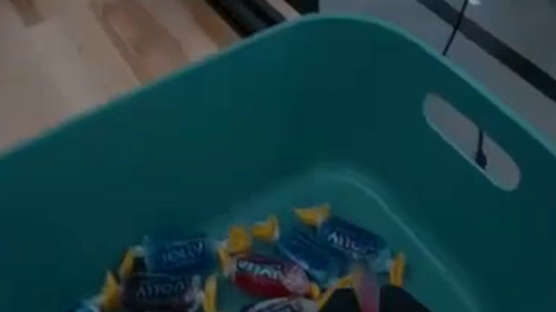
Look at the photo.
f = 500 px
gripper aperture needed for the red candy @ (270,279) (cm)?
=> 1.6 centimeters
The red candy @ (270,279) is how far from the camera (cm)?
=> 19.9 centimeters
